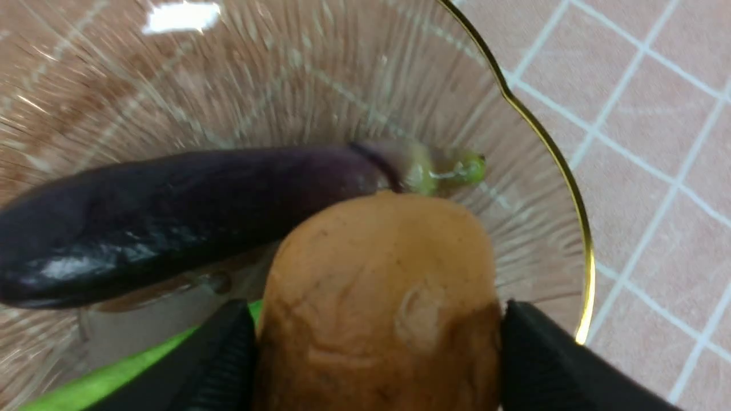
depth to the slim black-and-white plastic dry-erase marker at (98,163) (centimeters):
Not in this picture
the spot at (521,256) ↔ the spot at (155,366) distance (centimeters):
14
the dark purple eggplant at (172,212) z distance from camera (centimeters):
17
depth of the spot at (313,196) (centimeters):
18
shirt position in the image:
Shirt not visible
